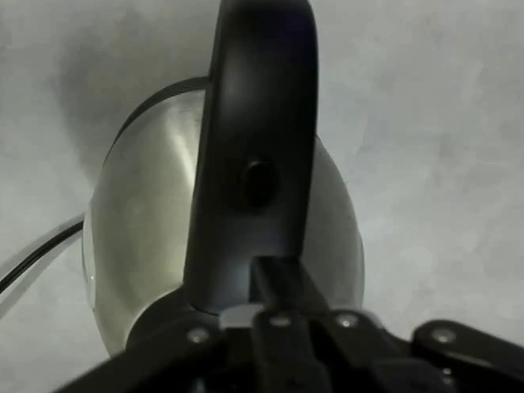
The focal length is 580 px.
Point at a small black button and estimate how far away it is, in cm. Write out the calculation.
Pixel: (261, 183)
Edges: (257, 160), (262, 207)
Size in pixels = √((262 - 257)² + (207 - 160)²) = 47 px
Real size ≈ 1.6 cm
Distance from the camera = focal length · real size / size in pixels = 580 · 1.6 / 47 = 19.7 cm
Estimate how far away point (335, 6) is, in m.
0.385
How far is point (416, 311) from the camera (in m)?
0.475
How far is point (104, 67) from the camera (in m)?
0.408
